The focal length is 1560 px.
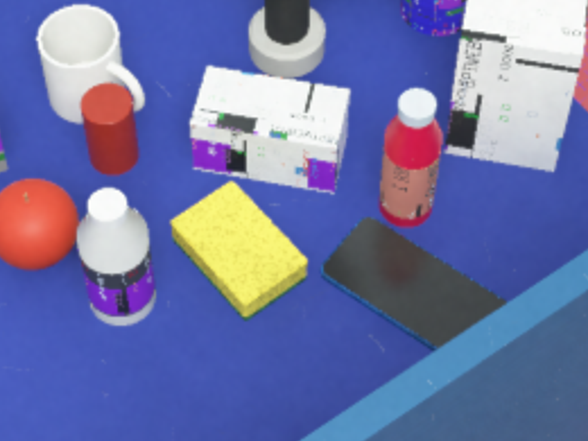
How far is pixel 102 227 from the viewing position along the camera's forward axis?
122.3 cm

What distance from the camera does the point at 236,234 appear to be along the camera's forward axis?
1.341 m

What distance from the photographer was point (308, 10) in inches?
56.22

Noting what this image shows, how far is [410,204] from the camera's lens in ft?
4.433

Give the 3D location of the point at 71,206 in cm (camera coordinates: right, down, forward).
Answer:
(-19.0, -1.1, 132.8)

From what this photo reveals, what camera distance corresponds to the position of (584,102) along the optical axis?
2252mm

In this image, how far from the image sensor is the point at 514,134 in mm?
1380

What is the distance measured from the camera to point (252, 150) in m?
1.369

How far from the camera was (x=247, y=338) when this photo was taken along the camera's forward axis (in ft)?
4.343

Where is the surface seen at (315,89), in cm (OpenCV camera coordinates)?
(1.9, -11.5, 137.4)

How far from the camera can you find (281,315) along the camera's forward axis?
1.335 meters
